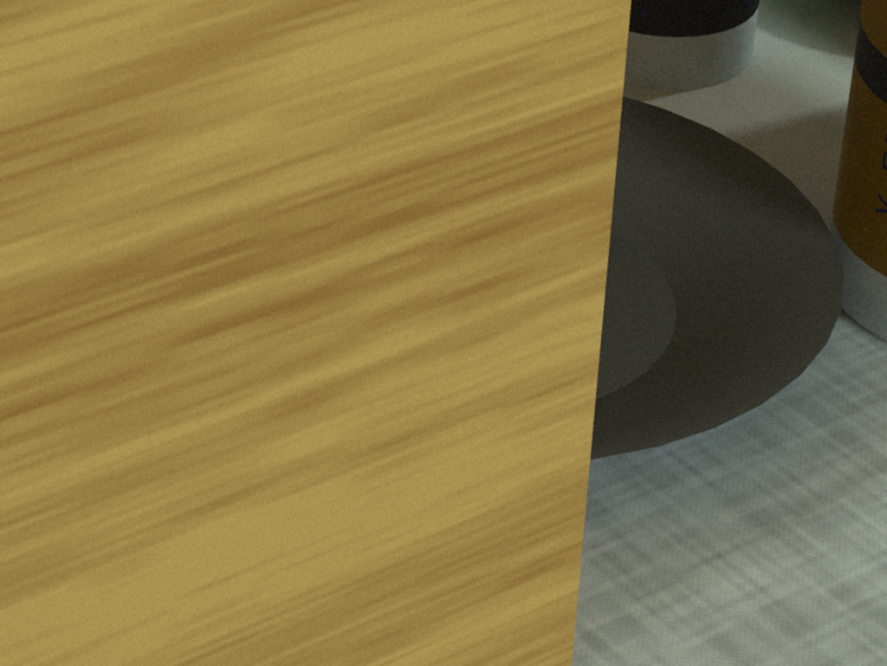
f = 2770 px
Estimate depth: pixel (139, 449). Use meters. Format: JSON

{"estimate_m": 0.34}

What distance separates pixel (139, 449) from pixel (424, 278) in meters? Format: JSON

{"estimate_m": 0.04}

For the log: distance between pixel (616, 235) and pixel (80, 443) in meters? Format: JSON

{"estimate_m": 0.31}

